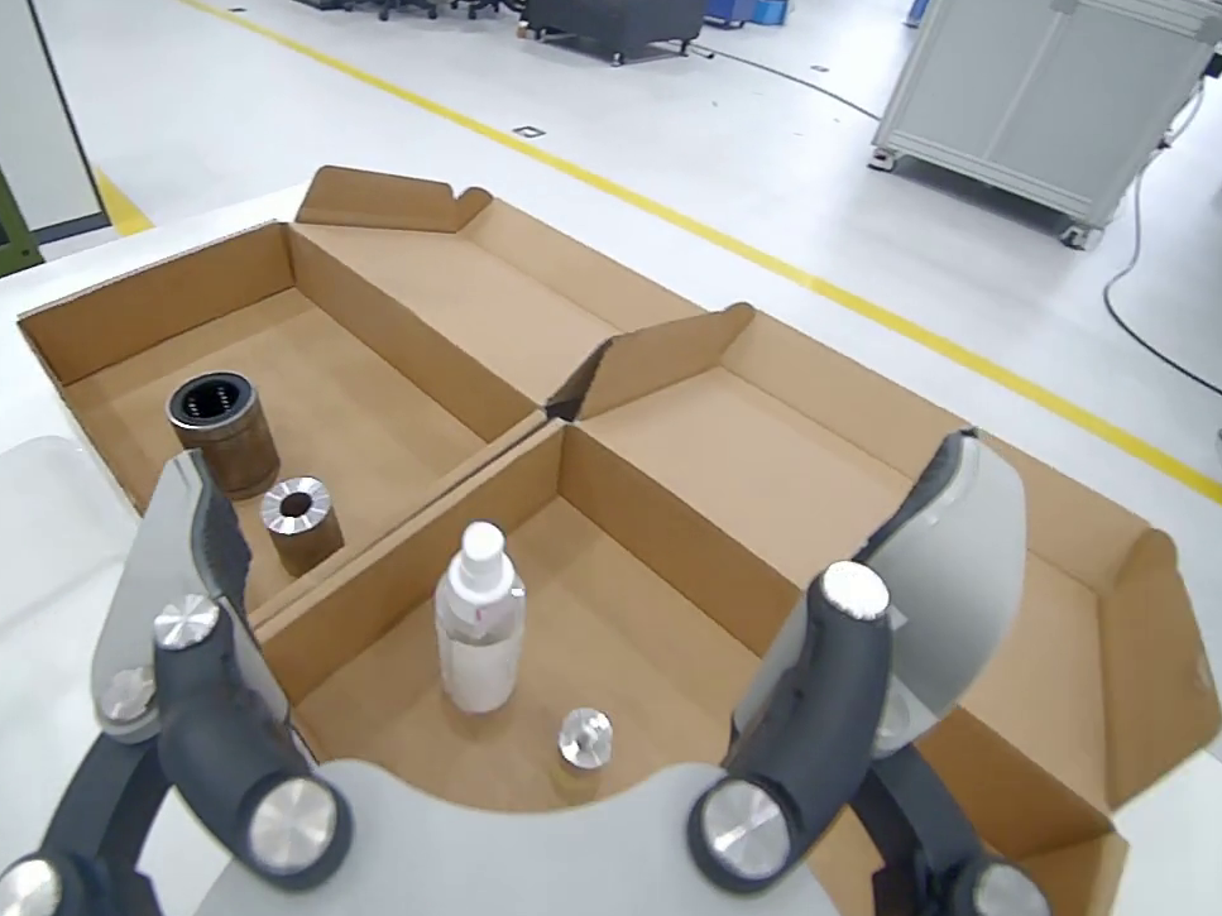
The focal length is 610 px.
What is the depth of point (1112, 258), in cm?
209.8
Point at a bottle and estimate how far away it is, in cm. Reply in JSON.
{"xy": [478, 633], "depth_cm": 25.1}
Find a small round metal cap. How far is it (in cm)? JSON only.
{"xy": [583, 739], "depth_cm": 26.3}
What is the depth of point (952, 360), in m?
1.549
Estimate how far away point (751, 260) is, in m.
1.832
